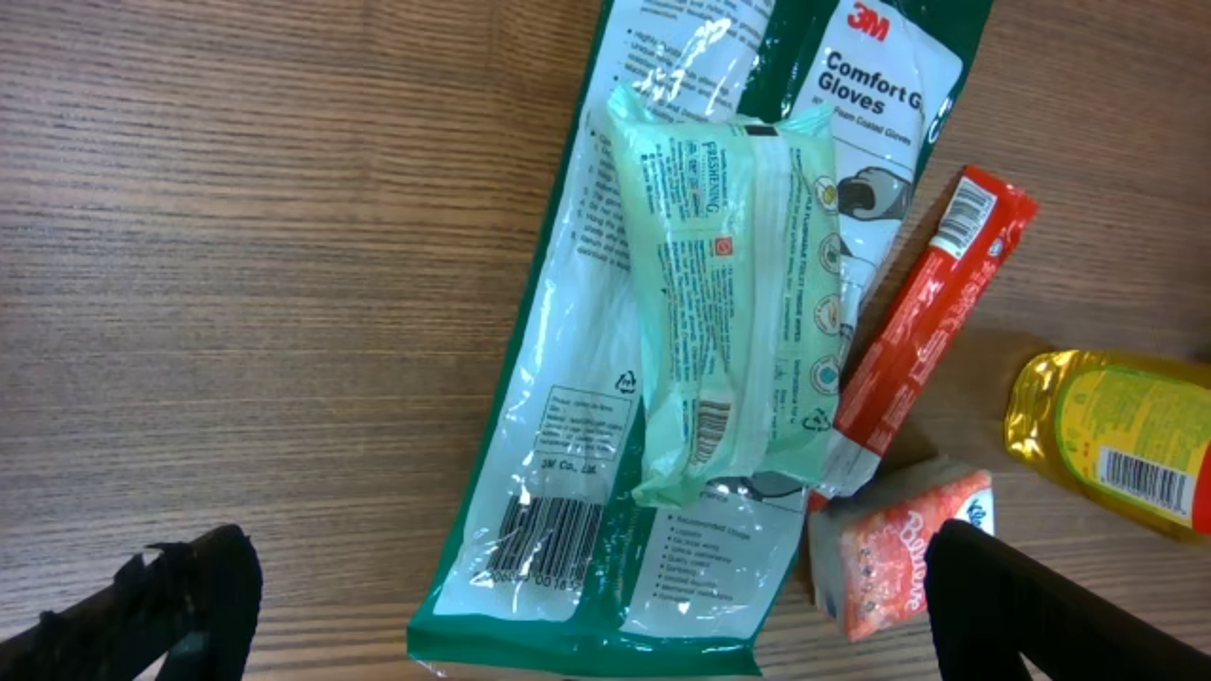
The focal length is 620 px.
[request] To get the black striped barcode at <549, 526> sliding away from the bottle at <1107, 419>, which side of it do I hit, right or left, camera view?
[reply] right
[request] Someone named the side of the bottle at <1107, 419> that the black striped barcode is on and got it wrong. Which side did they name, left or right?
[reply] right
